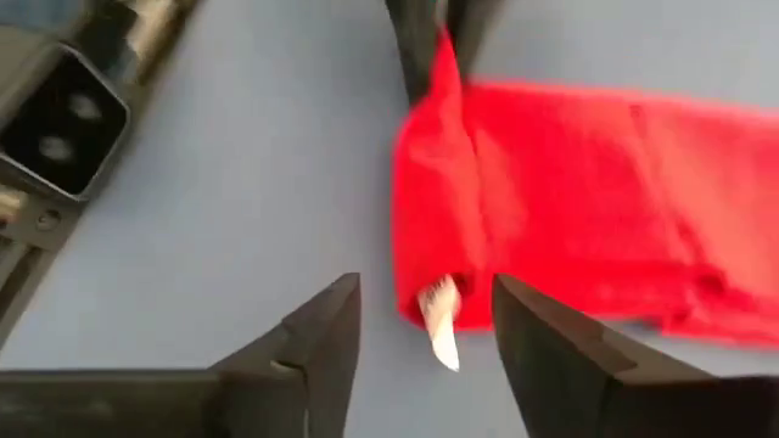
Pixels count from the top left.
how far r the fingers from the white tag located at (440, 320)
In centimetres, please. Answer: Around 3.3 centimetres to the white tag located at (440, 320).
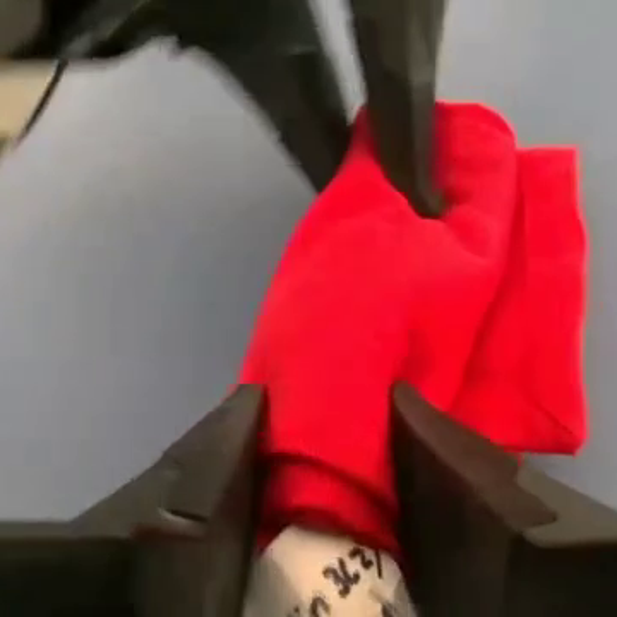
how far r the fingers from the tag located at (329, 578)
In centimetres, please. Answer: Around 3.6 centimetres to the tag located at (329, 578).
